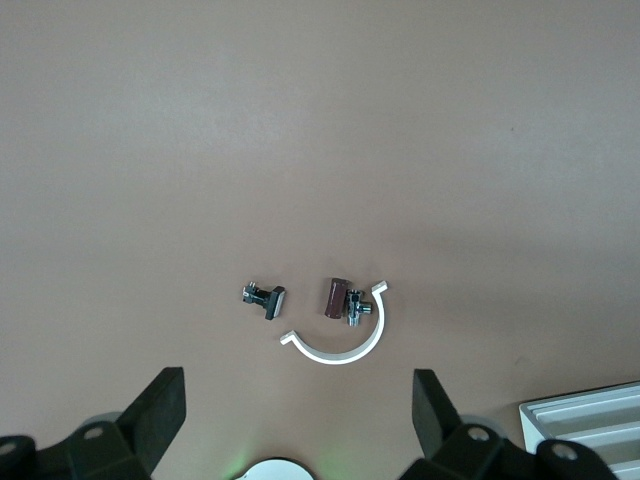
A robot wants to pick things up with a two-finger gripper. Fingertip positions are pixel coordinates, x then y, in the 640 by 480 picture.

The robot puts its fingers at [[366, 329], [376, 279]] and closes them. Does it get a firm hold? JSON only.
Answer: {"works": false, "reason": "blocked"}

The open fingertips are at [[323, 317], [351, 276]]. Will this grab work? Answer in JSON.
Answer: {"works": true}

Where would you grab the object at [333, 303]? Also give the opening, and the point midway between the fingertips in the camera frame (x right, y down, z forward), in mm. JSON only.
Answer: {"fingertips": [[326, 320], [356, 279]], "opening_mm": 86, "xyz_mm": [30, 91, 636]}

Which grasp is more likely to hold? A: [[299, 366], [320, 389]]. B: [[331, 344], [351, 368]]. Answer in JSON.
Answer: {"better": "B", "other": "misses"}

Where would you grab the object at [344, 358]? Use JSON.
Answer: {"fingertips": [[349, 339], [364, 363]]}

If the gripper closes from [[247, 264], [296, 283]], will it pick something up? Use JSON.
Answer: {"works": false, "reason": "misses"}

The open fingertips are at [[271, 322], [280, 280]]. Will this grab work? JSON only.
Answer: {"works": true}

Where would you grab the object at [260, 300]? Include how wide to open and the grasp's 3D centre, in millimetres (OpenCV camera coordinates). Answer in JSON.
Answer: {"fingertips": [[266, 325], [273, 275]], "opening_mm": 88, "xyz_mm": [-88, 92, 639]}

